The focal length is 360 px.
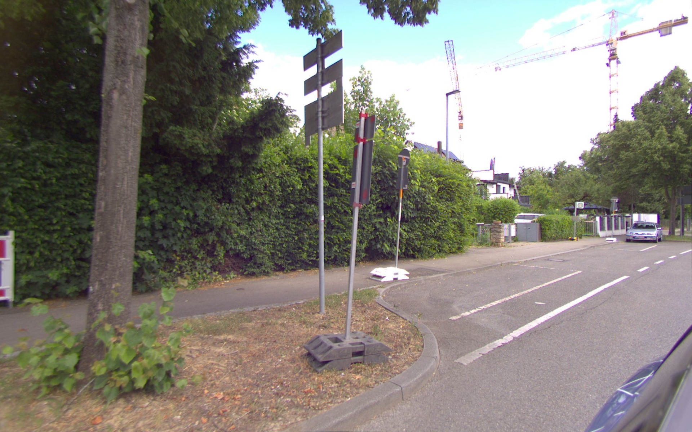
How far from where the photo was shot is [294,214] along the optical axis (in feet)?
28.7

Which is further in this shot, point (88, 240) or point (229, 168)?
point (229, 168)

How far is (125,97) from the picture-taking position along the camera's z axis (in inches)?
111

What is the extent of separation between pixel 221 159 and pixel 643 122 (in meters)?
33.7

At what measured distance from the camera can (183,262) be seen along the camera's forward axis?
23.3ft

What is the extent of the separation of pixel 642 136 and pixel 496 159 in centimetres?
1622

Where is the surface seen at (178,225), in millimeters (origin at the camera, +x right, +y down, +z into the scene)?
(-2949, 230, 6493)

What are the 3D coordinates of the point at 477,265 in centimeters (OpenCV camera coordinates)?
(397, 150, 1044)

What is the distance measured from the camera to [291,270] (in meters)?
8.75

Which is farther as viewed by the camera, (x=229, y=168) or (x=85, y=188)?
(x=229, y=168)

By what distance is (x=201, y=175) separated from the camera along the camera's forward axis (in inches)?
278

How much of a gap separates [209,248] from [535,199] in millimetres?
53044

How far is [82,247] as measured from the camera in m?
5.65

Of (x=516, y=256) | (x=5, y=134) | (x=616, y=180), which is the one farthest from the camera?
(x=616, y=180)

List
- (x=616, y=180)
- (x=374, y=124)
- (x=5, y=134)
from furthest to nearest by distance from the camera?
(x=616, y=180), (x=5, y=134), (x=374, y=124)

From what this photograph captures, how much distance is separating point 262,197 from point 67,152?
3.54 m

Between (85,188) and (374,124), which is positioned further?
(85,188)

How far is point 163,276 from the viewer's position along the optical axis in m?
6.84

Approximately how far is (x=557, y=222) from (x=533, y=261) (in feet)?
36.6

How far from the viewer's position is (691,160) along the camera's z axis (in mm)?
25600

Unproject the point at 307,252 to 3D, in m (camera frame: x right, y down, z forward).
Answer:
(-0.84, 0.99, 9.02)

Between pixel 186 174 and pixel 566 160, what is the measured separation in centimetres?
7335

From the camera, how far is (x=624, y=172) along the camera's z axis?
101 ft
